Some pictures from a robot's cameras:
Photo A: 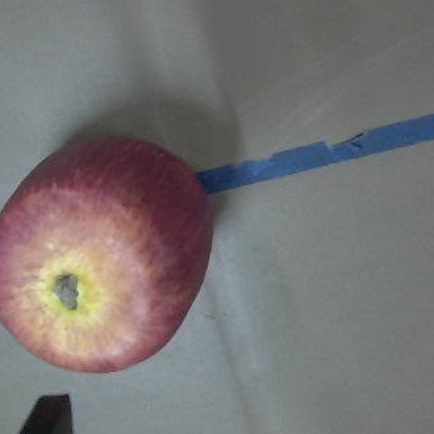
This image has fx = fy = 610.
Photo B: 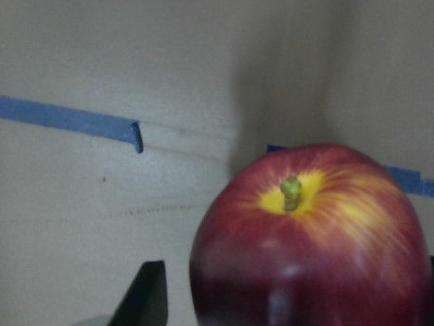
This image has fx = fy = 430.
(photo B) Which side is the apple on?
Right.
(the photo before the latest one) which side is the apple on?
Left.
